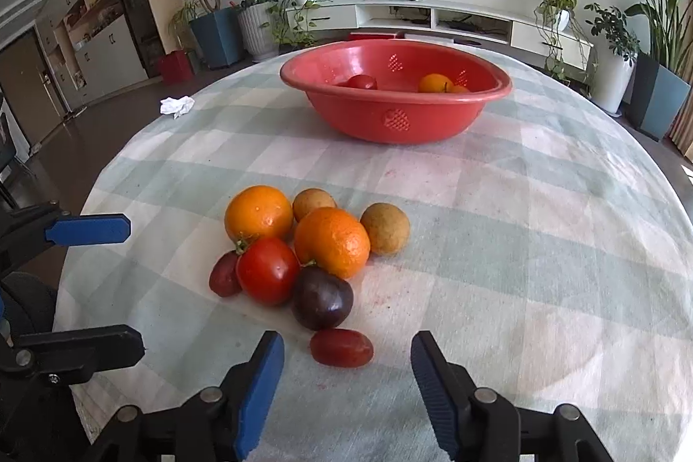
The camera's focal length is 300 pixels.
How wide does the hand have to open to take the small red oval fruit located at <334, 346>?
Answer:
1.6 centimetres
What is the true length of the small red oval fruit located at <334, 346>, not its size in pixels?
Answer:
2.7 centimetres
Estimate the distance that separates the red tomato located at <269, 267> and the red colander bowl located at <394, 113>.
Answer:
12.8 centimetres
